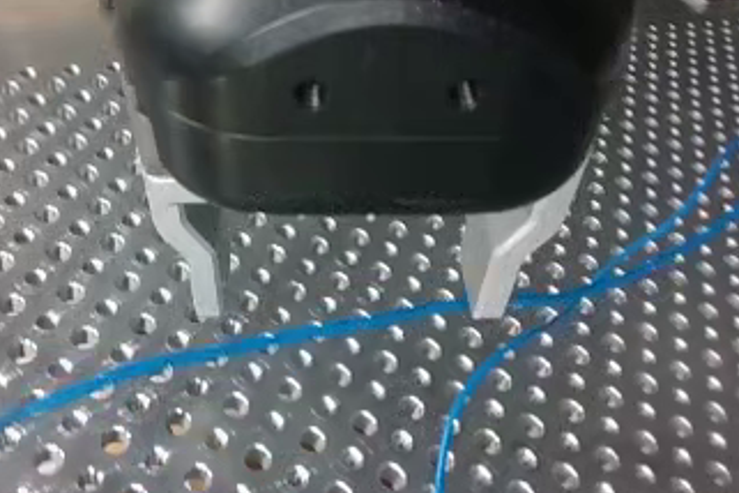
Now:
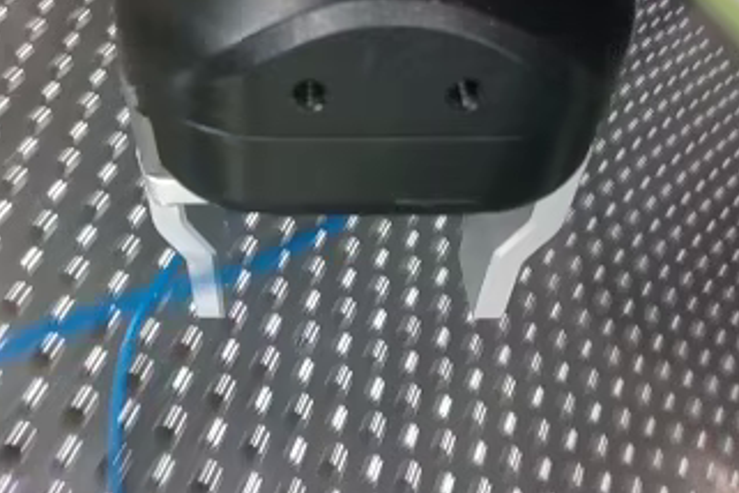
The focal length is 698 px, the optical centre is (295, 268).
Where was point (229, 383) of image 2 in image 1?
[526, 486]
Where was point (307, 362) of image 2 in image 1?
[606, 483]
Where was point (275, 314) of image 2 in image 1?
[571, 429]
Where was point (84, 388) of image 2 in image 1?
[393, 460]
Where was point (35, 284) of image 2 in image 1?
[356, 362]
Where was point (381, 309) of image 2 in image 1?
[684, 446]
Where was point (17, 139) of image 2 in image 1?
[347, 245]
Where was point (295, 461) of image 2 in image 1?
out of view
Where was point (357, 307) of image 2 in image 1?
[658, 439]
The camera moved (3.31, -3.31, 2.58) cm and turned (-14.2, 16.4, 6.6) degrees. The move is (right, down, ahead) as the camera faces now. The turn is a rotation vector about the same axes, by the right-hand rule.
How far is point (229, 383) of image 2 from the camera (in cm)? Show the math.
Same point in image 1: (526, 486)
Lens distortion: small
With the camera's turn undone = (526, 486) rotated by (14.2, -16.4, -6.6) degrees = (325, 285)
Parallax in y = 285 − 383 = -98 px
Pixels from centre = 285 − 268 = 17 px
Depth = (focal length × move down − pixels from centre × move ahead) / parallax = (698 × (-3.31) − 17 × 2.58) / (-98) = (-2310.38 − 43.86) / (-98) = -2354.24 / (-98) = 24.0 cm
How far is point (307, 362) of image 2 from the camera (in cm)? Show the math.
Same point in image 1: (606, 483)
Lens distortion: small
With the camera's turn undone = (606, 483) rotated by (14.2, -16.4, -6.6) degrees = (391, 272)
Parallax in y = 272 − 362 = -90 px
Pixels from centre = 272 − 268 = 4 px
Depth = (focal length × move down − pixels from centre × move ahead) / parallax = (698 × (-3.31) − 4 × 2.58) / (-90) = (-2310.38 − 10.32) / (-90) = -2320.7 / (-90) = 25.8 cm
